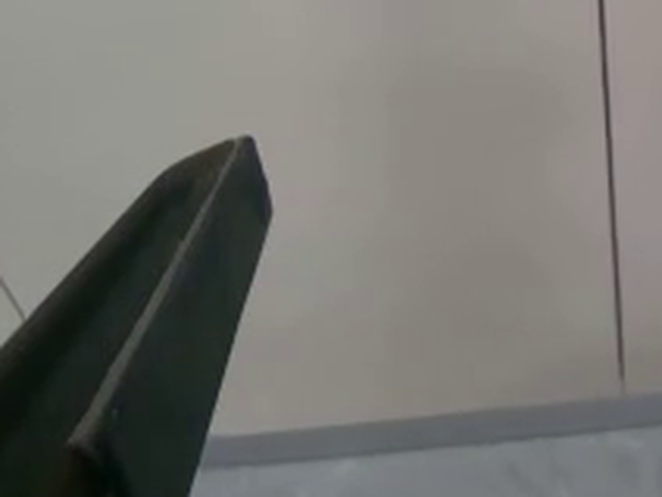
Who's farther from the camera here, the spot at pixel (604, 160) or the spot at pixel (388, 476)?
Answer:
the spot at pixel (388, 476)
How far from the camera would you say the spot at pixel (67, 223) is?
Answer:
0.696 m
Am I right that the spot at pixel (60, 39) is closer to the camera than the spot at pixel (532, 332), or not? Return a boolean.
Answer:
true
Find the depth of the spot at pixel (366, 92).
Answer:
0.599 m
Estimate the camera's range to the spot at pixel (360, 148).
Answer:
0.630 m
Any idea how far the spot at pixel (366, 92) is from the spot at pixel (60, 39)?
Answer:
0.166 m
